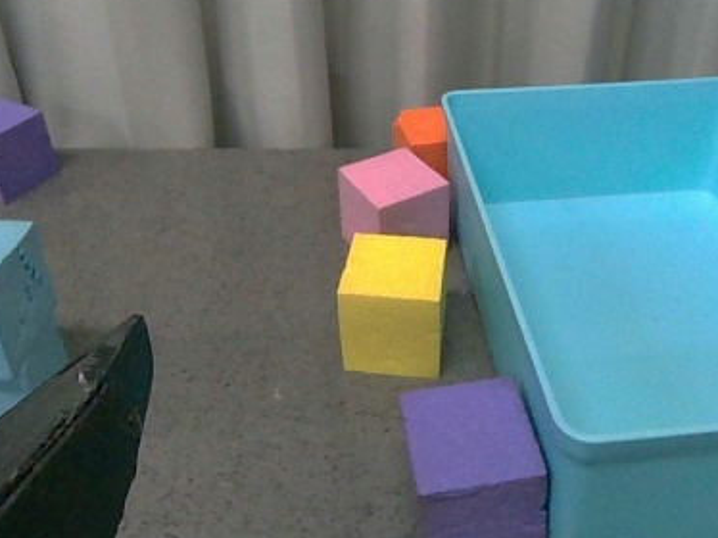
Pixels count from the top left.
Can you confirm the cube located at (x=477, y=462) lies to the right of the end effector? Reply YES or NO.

YES.

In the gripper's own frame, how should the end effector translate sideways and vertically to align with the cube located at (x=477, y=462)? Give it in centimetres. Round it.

3 right, 22 down

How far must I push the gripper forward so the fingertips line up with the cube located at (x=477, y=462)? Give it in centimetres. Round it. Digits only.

15

